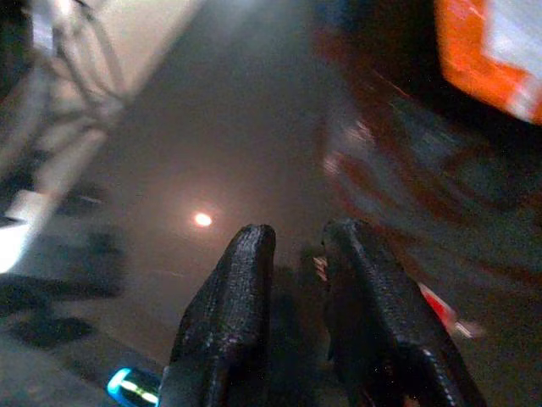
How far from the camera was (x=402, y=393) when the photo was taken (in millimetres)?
58

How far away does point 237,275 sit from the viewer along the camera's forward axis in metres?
0.072

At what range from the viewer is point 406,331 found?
0.060 meters

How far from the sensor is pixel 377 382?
6.3 centimetres

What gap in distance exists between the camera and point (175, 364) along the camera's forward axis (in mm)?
61

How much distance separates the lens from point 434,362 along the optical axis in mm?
57

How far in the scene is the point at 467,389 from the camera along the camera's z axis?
5.5 centimetres

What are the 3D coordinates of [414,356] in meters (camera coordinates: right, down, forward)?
(0.025, 0.026, 0.058)

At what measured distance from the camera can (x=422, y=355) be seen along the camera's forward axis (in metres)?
0.058

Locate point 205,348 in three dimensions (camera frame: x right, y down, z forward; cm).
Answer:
(-1.1, 2.6, 6.0)

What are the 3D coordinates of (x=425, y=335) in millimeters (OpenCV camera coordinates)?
(27, 24, 60)

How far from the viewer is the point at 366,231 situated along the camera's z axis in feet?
0.289
